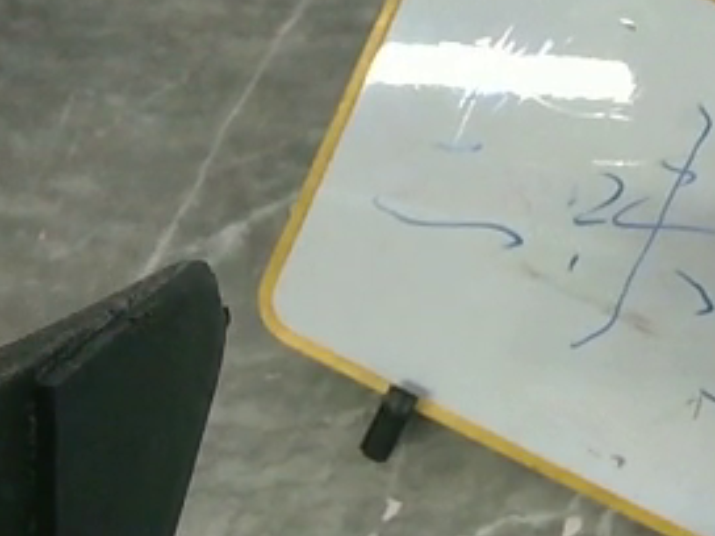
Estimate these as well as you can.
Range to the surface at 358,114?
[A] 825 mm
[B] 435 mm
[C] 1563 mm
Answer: [B] 435 mm
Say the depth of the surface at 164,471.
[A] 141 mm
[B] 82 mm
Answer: [A] 141 mm
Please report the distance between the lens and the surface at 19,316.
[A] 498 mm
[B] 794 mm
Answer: [A] 498 mm
